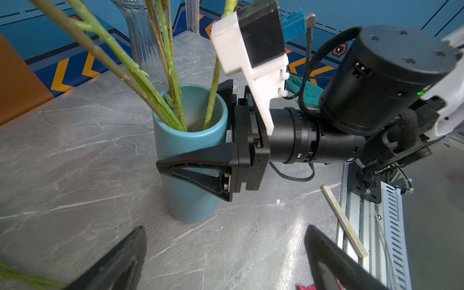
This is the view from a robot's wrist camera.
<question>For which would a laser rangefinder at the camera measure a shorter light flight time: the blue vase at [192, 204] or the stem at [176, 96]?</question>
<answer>the stem</answer>
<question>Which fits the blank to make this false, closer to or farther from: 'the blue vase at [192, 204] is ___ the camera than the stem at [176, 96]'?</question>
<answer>closer to</answer>
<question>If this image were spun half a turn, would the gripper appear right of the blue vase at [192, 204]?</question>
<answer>no</answer>
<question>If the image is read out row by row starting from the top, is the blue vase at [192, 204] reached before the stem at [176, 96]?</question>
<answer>no</answer>
